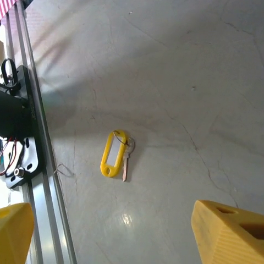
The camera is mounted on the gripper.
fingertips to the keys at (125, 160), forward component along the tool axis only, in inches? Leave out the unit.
4.2
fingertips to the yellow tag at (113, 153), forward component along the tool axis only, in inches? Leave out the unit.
4.6
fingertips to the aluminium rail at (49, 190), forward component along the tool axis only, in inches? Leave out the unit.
5.2
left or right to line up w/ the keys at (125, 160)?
right
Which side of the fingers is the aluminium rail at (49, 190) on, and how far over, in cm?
7.2 left
